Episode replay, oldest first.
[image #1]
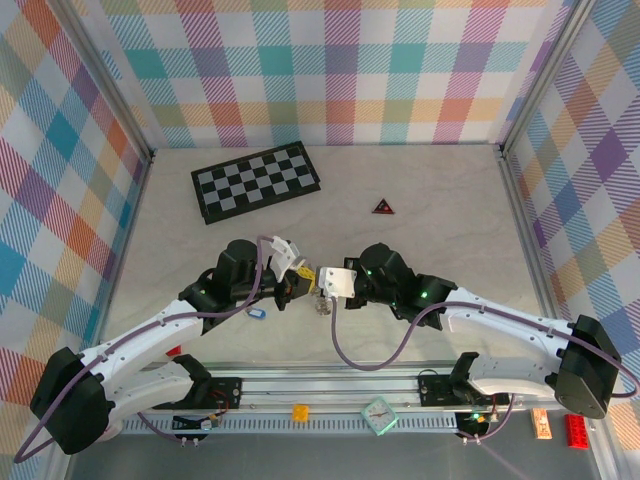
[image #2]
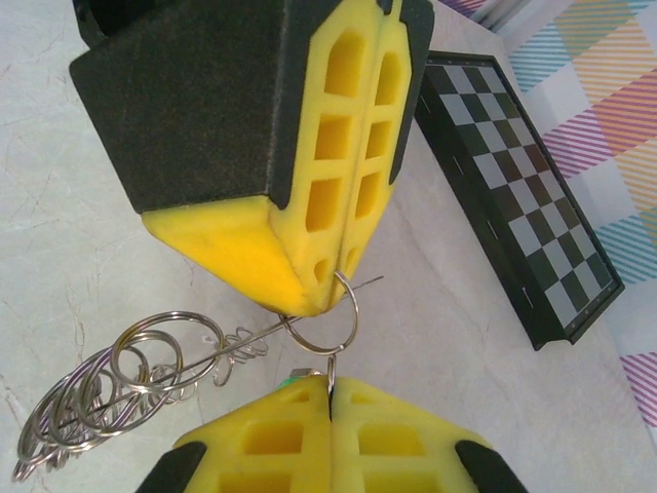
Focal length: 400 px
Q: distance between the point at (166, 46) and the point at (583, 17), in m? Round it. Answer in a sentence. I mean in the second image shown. The vector from the point at (166, 46) to the point at (583, 17) has a length of 0.77 metres.
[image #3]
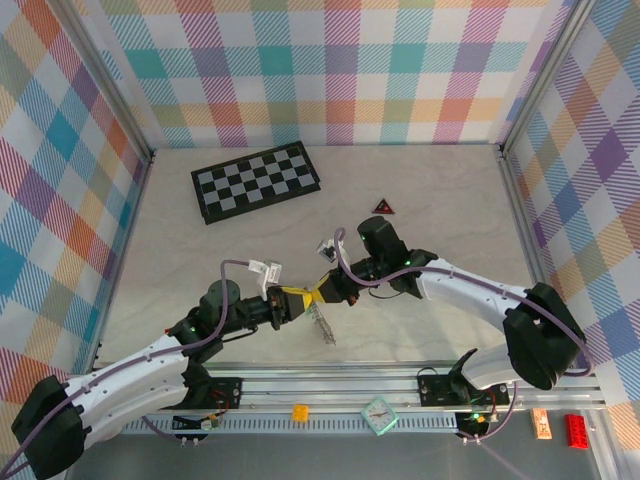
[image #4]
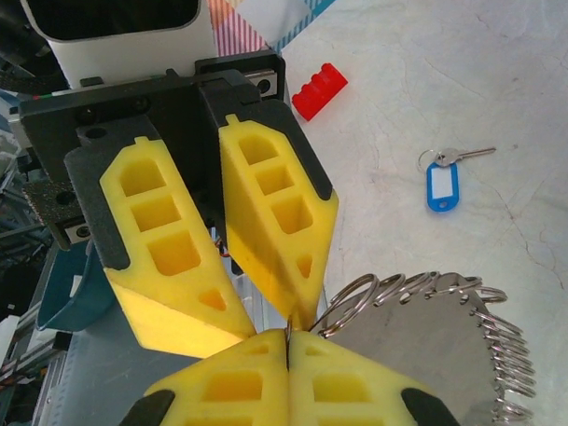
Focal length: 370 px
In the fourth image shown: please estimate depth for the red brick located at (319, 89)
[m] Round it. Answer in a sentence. The distance from the camera to the red brick located at (319, 89) comes out to 0.42 metres.
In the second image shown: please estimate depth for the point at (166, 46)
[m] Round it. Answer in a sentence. The z-distance from the camera to the point at (166, 46) is 0.06 metres.
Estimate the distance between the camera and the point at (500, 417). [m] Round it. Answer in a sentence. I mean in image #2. In camera coordinates, the point at (500, 417) has a depth of 0.37 metres.
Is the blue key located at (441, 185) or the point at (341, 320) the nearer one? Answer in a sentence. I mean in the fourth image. In the depth comparison of the blue key located at (441, 185) and the point at (341, 320), the closer one is the point at (341, 320).
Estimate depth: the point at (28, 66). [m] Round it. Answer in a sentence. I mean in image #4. From where the picture was taken, the point at (28, 66) is about 0.16 metres away.
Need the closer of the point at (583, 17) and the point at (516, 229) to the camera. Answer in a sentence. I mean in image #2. For the point at (583, 17) versus the point at (516, 229), closer to the camera is the point at (516, 229).
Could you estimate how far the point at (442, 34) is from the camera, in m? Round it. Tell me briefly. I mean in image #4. The depth of the point at (442, 34) is 0.35 metres.
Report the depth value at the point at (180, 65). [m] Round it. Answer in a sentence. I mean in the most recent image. The range from the camera to the point at (180, 65) is 0.13 metres.
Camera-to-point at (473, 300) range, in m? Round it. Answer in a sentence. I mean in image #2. The z-distance from the camera to the point at (473, 300) is 0.41 metres.
